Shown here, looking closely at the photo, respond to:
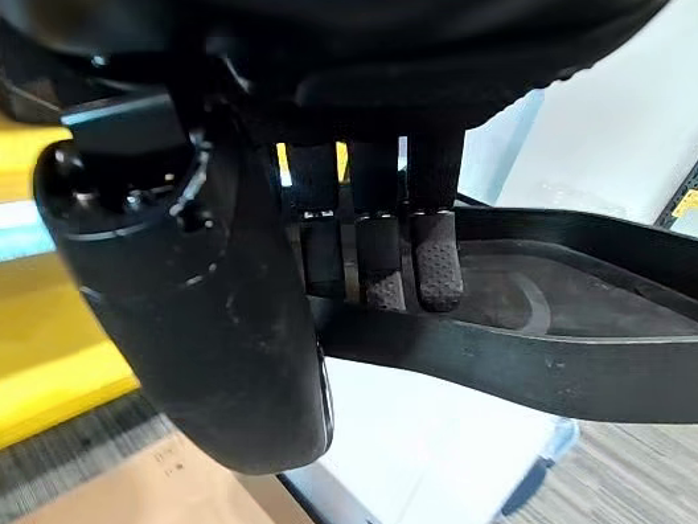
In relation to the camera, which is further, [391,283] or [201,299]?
[391,283]

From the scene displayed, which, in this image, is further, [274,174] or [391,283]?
[391,283]

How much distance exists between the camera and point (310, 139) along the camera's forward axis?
8.3 centimetres

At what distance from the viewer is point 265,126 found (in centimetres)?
7.0

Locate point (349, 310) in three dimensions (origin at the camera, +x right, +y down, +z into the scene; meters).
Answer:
(0.000, 0.013, 0.104)

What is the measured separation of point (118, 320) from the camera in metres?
0.060

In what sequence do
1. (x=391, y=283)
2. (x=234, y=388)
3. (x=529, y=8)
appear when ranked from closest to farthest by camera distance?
(x=529, y=8) → (x=234, y=388) → (x=391, y=283)

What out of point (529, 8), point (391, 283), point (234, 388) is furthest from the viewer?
point (391, 283)

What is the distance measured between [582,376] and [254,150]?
0.086 metres

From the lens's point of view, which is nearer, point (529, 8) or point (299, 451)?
point (529, 8)

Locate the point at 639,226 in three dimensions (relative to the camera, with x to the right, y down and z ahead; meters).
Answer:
(0.130, -0.015, 0.186)

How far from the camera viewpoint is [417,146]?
124mm

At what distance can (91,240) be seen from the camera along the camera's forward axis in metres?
0.050

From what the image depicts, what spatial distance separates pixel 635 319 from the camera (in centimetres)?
14.3

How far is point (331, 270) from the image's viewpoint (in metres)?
0.132

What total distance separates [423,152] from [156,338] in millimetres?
94

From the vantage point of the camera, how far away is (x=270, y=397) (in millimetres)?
76

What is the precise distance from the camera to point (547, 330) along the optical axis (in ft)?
0.444

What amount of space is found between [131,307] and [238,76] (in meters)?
0.036

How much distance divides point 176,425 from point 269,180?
5.2 centimetres

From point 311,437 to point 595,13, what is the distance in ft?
0.289

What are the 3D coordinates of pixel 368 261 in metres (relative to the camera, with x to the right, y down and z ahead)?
(0.006, 0.000, 0.133)
